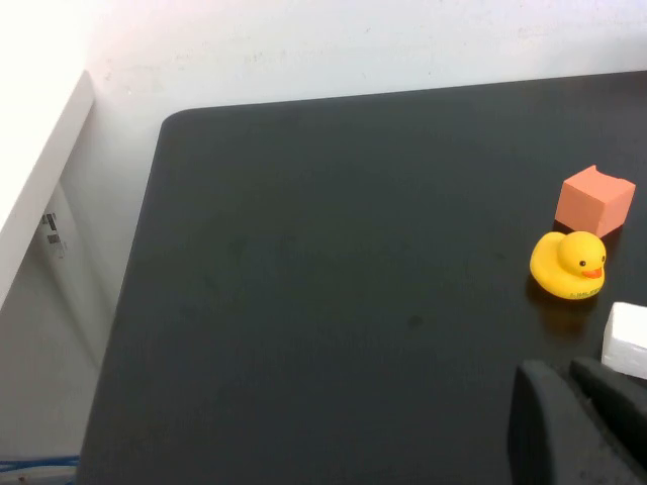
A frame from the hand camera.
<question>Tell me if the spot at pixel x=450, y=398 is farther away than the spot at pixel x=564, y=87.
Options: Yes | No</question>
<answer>No</answer>
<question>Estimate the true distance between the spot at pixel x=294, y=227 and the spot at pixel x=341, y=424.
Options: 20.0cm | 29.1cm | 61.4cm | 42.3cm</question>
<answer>20.0cm</answer>
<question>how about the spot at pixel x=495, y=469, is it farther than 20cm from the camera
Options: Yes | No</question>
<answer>Yes</answer>
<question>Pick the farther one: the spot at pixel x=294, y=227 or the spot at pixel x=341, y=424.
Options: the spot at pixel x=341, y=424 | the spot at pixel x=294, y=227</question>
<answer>the spot at pixel x=294, y=227</answer>
